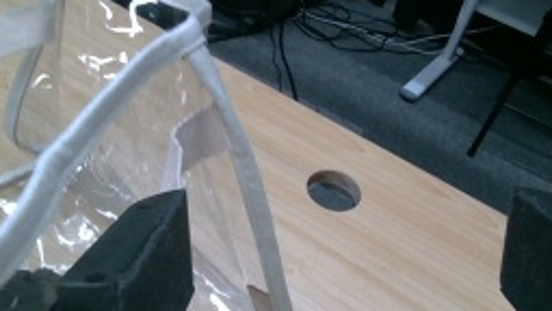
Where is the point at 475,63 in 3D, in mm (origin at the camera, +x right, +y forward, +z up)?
(827, 1920, 381)

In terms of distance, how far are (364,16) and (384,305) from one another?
1.870 m

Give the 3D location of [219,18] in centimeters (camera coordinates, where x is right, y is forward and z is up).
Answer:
(-19.6, 172.6, 48.8)

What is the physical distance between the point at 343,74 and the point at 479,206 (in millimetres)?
1332

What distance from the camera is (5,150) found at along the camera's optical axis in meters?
0.385

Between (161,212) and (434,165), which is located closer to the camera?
(161,212)

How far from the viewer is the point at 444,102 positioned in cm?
168.5

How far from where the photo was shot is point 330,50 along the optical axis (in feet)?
5.933

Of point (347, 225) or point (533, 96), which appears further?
point (533, 96)

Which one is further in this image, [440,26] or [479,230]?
[440,26]

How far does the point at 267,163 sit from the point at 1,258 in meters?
0.327

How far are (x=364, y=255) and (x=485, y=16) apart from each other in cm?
178.1

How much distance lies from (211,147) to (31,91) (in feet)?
0.619

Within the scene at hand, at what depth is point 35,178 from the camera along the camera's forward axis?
0.395 feet

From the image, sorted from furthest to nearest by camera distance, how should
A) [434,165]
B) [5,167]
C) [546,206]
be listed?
[434,165], [5,167], [546,206]

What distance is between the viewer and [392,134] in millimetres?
1505

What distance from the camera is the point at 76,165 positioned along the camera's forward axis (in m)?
0.135

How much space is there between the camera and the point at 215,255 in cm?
33.7

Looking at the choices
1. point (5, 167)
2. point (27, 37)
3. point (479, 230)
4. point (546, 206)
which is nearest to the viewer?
point (546, 206)

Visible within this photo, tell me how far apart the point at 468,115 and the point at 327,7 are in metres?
0.783

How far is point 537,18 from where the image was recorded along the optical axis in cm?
161.5

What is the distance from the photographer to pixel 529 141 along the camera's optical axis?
62.66 inches

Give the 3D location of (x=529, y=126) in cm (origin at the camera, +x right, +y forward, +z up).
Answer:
(92.1, 165.6, 10.7)
